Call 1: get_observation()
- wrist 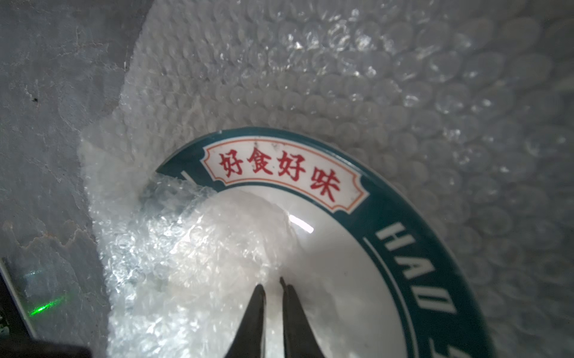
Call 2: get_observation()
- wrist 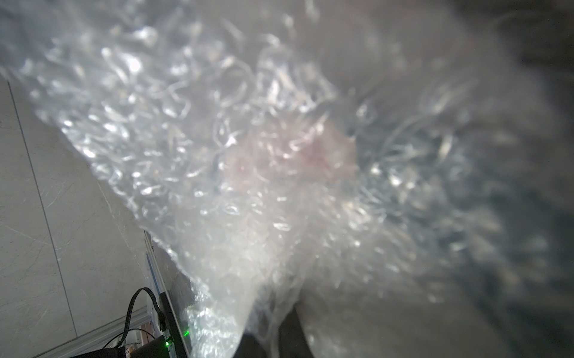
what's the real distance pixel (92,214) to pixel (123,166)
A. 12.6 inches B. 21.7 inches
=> B.
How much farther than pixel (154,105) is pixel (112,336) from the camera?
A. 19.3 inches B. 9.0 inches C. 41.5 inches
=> A.
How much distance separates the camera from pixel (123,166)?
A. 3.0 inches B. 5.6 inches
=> A.
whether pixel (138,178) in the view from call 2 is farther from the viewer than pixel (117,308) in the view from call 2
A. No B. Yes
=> A.
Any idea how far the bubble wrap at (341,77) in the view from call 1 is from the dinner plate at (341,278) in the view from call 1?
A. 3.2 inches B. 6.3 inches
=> A.
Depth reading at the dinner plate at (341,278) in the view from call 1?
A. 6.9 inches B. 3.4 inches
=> B.
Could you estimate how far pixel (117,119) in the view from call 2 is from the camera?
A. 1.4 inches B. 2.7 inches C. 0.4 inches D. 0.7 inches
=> B.
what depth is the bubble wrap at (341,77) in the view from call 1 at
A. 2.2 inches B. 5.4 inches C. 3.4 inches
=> C.
